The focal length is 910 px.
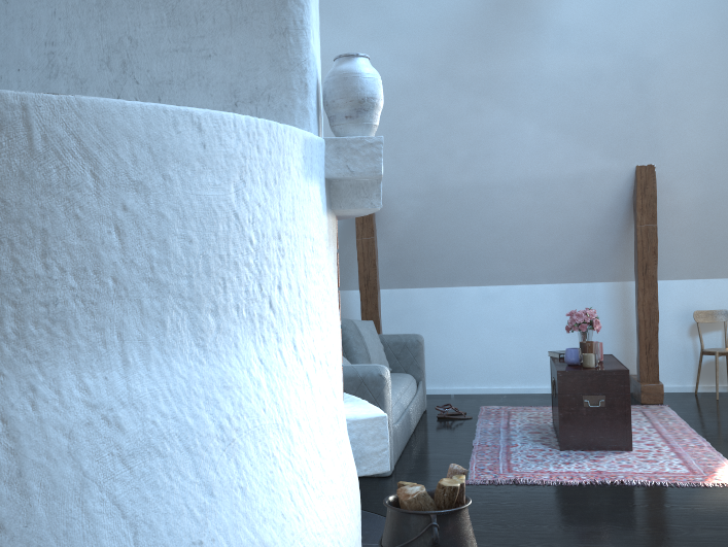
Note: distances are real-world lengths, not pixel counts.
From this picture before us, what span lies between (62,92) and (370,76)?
1035 millimetres

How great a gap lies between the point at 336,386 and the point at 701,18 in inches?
185

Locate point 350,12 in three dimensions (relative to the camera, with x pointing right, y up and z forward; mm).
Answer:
(-97, 1871, 6521)

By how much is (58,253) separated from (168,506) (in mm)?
604

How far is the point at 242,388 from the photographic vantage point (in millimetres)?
2286

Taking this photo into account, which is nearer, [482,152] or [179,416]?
[179,416]

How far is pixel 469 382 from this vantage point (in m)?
8.18

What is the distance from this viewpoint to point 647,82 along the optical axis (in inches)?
264

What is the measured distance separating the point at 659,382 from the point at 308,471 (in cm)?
564

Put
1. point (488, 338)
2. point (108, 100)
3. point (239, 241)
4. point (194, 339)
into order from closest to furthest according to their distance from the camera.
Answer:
point (108, 100)
point (194, 339)
point (239, 241)
point (488, 338)

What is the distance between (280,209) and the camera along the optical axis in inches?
100

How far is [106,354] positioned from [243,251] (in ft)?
1.63

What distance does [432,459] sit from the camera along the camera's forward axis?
5.51 m

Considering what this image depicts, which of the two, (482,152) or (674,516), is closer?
(674,516)

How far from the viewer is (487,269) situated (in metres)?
8.01

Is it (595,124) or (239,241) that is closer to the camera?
(239,241)

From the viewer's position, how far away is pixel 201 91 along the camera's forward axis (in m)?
2.94

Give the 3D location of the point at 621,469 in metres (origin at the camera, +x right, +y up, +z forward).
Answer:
(1.41, -1.07, 5.12)

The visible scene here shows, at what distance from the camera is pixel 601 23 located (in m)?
6.42

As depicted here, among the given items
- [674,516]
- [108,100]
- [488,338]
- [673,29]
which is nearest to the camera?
[108,100]

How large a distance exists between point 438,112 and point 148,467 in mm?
5404

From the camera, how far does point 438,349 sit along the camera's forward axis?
822cm

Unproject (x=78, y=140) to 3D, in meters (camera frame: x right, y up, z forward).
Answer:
(-0.64, 0.30, 2.03)
